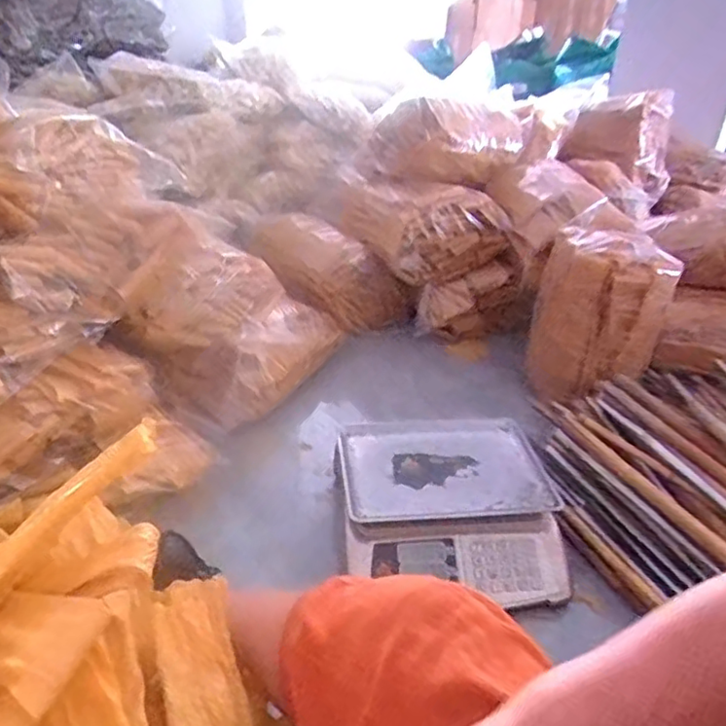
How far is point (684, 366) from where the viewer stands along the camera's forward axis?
147.5cm

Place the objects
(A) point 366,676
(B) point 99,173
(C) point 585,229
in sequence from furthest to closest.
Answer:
(C) point 585,229 > (B) point 99,173 > (A) point 366,676

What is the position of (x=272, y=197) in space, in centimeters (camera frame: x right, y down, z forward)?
(-27.7, -51.0, 193.7)

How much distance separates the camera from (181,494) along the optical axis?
3.460 ft

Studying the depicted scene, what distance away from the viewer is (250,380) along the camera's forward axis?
125.8cm

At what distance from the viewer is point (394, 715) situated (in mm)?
471

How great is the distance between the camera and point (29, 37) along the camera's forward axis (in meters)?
1.901

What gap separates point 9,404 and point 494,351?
3.559 ft

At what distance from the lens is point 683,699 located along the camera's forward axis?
0.331 metres

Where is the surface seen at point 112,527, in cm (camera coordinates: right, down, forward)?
(-30.3, 20.0, 76.2)

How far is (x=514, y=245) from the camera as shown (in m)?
1.472

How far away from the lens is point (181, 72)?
1.841 meters

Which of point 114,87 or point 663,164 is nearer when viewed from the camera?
point 114,87

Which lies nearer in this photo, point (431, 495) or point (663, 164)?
point (431, 495)

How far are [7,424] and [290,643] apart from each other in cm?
59.3

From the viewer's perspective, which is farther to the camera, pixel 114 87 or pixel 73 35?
pixel 73 35

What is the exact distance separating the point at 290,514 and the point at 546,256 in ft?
2.604

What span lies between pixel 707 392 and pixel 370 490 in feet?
2.649

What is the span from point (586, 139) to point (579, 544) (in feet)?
4.148

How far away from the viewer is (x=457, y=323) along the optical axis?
1.600 metres

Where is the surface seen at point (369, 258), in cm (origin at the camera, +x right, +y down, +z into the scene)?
(1.5, -25.4, 152.6)

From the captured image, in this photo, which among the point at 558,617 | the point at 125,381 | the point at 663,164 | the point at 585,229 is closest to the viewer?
the point at 558,617

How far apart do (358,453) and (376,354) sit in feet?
1.817
